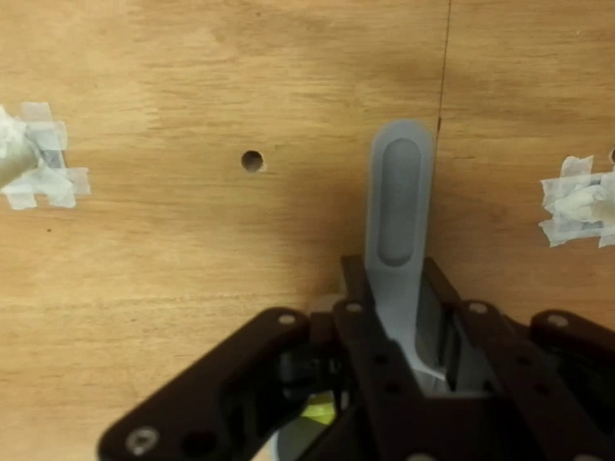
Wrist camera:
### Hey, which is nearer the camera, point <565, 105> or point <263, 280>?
point <565, 105>

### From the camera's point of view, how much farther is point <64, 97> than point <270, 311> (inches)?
2.9

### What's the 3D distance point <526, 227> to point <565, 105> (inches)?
2.2

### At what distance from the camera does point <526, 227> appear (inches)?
8.7

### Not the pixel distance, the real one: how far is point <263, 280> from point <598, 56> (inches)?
6.8

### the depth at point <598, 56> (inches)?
7.4

